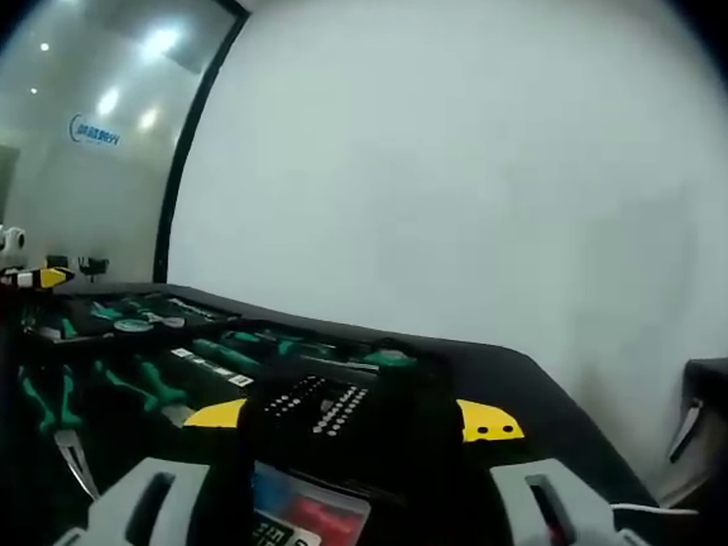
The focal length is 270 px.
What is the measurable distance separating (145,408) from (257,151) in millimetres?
816

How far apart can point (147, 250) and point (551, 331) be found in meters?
1.354

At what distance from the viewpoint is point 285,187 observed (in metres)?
0.697

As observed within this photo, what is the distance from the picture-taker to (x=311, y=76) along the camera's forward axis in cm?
68.9

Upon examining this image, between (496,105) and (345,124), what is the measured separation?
402mm

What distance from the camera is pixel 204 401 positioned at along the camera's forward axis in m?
0.140

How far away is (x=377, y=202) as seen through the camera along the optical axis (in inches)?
24.12

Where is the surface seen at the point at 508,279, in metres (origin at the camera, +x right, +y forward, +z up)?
(0.311, 0.516, -0.013)

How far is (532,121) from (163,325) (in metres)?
0.830

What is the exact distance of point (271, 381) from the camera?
19.8cm

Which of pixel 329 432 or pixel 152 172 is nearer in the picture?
pixel 329 432

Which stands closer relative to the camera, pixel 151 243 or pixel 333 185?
pixel 333 185

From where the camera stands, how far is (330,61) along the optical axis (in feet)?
2.195

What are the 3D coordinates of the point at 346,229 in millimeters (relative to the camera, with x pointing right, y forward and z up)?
(-41, 636, 105)

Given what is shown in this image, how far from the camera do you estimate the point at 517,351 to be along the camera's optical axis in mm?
476

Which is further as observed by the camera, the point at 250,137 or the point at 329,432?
the point at 250,137

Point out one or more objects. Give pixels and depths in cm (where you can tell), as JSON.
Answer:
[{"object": "toolbox", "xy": [142, 359], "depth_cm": 16.6}, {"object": "red-and-blue label", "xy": [300, 517]}, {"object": "blue logo", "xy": [95, 132]}]

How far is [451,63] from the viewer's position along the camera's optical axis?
1.795ft
